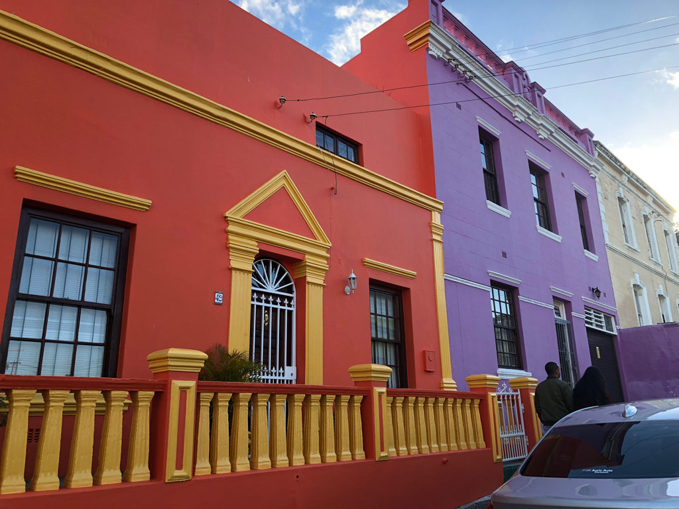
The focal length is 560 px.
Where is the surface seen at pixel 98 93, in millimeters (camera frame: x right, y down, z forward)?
(-2878, -1928, 6695)

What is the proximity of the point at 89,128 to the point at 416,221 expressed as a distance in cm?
599

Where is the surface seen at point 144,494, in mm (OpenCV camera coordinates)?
(-1452, 1793, 4184)

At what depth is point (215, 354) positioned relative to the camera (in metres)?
6.82

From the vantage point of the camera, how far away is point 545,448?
13.1 ft

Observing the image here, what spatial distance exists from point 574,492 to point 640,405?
1.25 metres

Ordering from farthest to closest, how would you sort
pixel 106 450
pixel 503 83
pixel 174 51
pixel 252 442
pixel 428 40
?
1. pixel 503 83
2. pixel 428 40
3. pixel 174 51
4. pixel 252 442
5. pixel 106 450

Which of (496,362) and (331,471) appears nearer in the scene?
(331,471)

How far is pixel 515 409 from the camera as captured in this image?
355 inches

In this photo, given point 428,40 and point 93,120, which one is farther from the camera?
point 428,40

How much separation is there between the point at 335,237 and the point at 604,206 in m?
12.3

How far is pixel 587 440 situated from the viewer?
12.5ft

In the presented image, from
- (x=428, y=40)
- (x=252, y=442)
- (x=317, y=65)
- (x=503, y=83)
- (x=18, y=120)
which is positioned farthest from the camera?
(x=503, y=83)

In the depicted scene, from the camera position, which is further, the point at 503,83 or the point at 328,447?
the point at 503,83

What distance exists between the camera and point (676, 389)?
14.7 m

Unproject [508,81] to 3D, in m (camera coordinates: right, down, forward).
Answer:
(4.33, -4.43, 14.38)

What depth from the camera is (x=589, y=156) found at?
17219 millimetres

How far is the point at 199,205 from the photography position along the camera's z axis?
727 cm

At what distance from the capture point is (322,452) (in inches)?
222

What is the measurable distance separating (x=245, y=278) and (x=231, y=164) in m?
1.64

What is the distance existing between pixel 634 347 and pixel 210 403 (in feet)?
46.8

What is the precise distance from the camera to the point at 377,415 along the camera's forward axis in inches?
242

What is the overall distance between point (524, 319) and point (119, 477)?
9.98 metres
